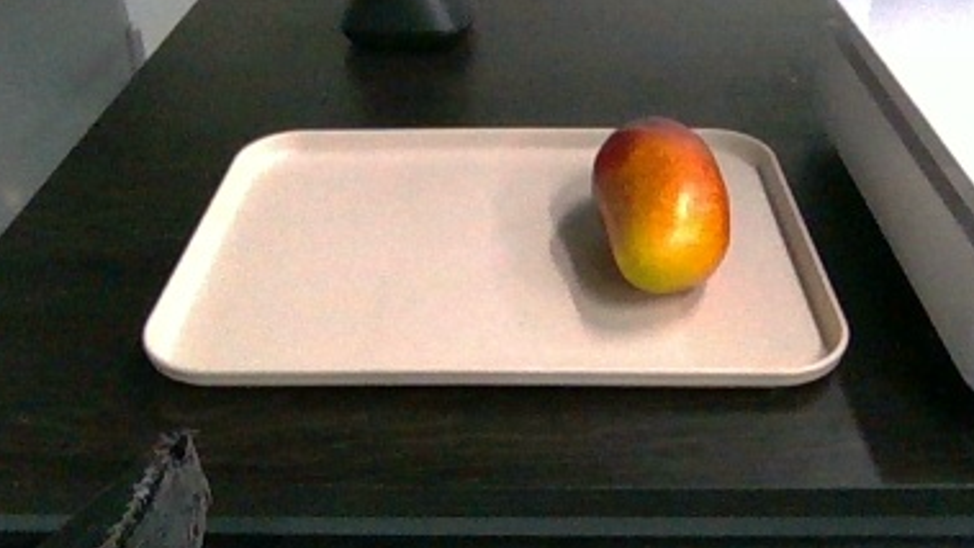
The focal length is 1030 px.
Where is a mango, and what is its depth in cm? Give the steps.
Pixel: (656, 176)
Edge pixels: (605, 224), (722, 184)
Span in the image = √((722 − 605)² + (224 − 184)²) = 124 px
Physical span ≈ 5.6 cm
Depth = focal length × physical span ÷ span in the image = 1030 × 5.6 ÷ 124 = 46.5 cm
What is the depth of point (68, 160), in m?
0.606
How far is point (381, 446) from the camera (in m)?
0.401
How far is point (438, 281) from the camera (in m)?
0.490
